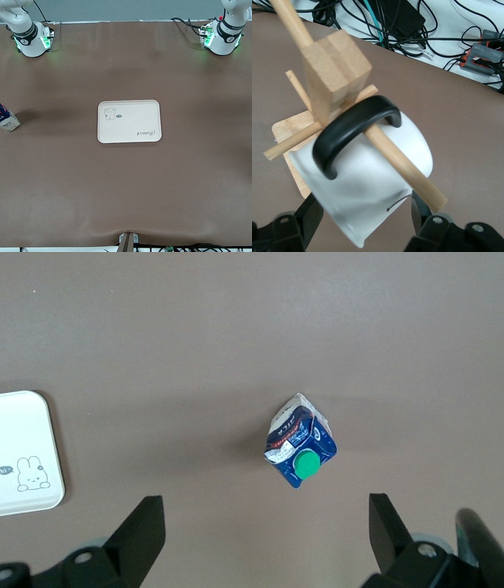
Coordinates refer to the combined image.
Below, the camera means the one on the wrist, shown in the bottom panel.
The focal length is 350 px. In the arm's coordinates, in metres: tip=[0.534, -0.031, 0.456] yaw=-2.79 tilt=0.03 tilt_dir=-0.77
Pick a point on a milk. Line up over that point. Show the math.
Milk: at (302, 452)
Going straight down, the gripper lands at: (284, 383)
Gap right in the image: about 0.024 m
Gap up in the image: about -0.061 m
Image right, in the arm's axes = (cos(yaw), sin(yaw)) = (cos(-2.79), sin(-2.79)) = (-0.939, -0.344)
Image up, in the arm's axes = (-sin(yaw), cos(yaw)) = (0.344, -0.939)
Move = gap right * image right + gap up * image up = 0.024 * (-0.939, -0.344) + (-0.061) * (0.344, -0.939) = (-0.044, 0.049) m
Goal = tip + move = (0.534, -0.031) + (-0.044, 0.049) = (0.490, 0.018) m
Length of the move = sqrt((-0.044)^2 + 0.049^2) = 0.066 m
Lined up before the move (within 0.02 m)? 0.066 >= 0.02, so no
